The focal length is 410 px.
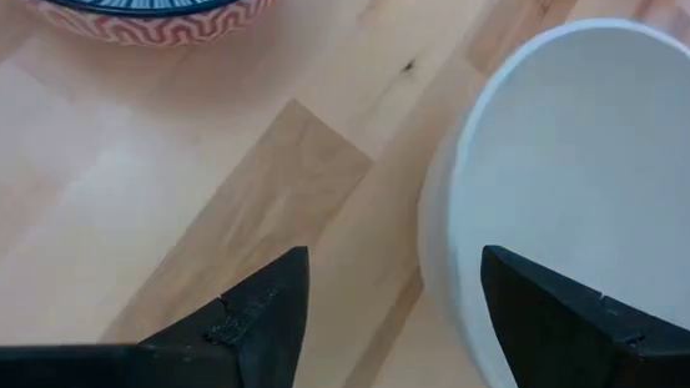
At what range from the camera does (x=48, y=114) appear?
0.505 feet

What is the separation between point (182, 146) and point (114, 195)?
0.03 m

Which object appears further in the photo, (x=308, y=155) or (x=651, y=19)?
(x=651, y=19)

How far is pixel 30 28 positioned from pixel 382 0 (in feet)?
0.48

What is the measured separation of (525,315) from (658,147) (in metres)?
0.14

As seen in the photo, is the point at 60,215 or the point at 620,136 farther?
the point at 620,136

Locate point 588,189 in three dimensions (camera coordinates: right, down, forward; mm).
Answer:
(116, -2, 188)

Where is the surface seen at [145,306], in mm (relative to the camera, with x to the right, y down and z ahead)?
(-77, 44, 159)

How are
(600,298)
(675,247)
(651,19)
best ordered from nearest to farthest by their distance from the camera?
(600,298), (675,247), (651,19)

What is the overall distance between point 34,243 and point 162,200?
0.05 meters

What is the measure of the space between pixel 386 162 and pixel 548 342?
0.12 m

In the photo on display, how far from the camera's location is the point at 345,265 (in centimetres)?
18.2

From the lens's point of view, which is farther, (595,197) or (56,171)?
(595,197)

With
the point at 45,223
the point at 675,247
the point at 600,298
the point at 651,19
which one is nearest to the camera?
the point at 600,298

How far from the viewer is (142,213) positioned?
0.16 metres

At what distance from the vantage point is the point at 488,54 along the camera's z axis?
20.9 cm

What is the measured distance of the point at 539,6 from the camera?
0.22 meters

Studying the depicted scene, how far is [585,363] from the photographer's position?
64 mm

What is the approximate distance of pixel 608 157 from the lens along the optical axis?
0.597 feet

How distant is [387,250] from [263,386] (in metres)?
0.12

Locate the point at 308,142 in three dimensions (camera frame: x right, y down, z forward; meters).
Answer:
(-0.016, -0.023, 0.181)

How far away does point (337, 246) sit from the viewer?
18.1cm

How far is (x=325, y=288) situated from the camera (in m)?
0.18
